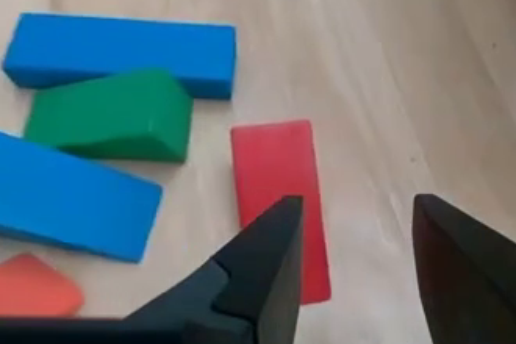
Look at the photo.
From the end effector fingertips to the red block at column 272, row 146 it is 8 centimetres.
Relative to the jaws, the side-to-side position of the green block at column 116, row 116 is 8 centimetres to the left.
